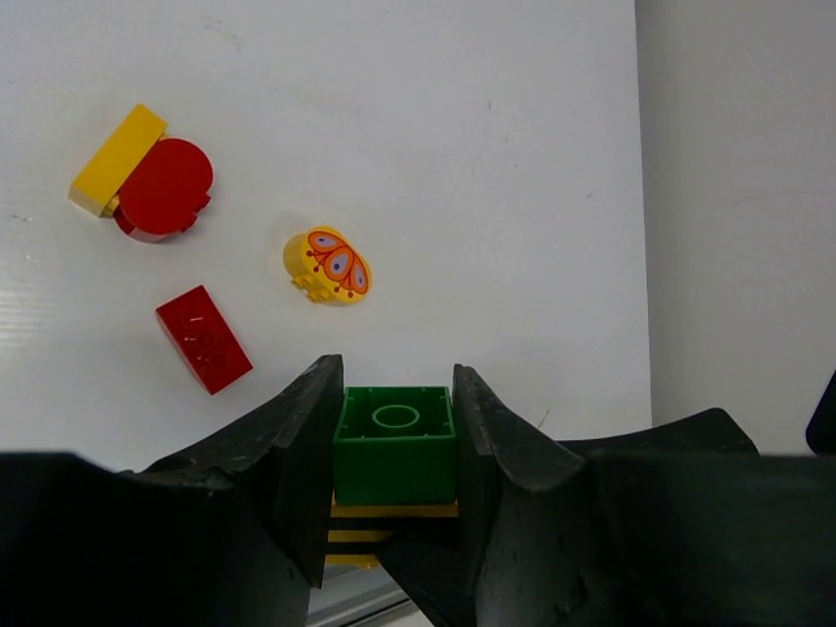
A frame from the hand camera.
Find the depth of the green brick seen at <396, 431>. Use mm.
124 mm
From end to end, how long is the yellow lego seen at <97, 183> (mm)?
67 mm
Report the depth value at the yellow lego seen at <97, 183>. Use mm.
281 mm
